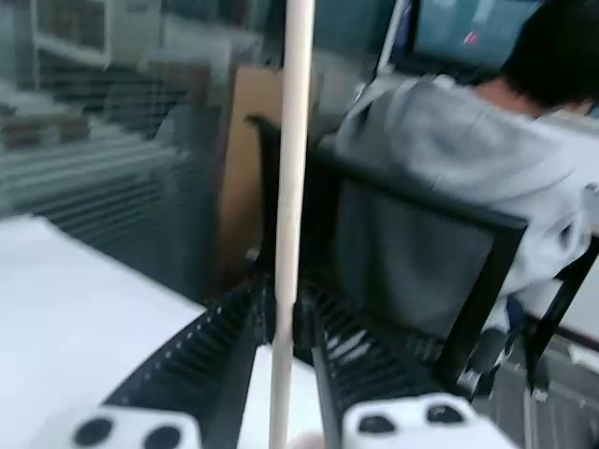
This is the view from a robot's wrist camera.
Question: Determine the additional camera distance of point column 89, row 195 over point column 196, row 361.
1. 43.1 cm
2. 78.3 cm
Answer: 2

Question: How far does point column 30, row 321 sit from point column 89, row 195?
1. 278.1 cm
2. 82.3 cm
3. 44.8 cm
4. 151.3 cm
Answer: 3

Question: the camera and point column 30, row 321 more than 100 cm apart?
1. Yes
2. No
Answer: 2

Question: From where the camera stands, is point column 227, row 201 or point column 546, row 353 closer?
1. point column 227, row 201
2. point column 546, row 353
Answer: 1

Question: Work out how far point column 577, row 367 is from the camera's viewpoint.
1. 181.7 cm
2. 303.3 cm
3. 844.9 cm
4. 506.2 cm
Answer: 1

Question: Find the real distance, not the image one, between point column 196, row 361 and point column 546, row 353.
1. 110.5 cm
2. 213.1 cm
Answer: 2

